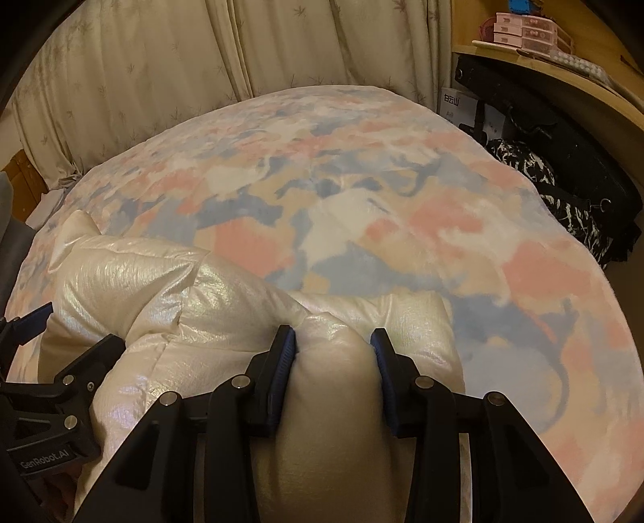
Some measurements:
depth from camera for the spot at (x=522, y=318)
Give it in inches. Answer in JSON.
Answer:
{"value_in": 7.2}
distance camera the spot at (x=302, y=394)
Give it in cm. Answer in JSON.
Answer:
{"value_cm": 8.4}
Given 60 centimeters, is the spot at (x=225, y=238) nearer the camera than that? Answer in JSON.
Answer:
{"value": true}
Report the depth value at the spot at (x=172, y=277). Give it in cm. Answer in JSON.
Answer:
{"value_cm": 13.8}
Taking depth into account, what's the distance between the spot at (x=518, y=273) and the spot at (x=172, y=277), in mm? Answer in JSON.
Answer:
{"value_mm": 327}
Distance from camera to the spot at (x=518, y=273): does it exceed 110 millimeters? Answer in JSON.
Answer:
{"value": true}
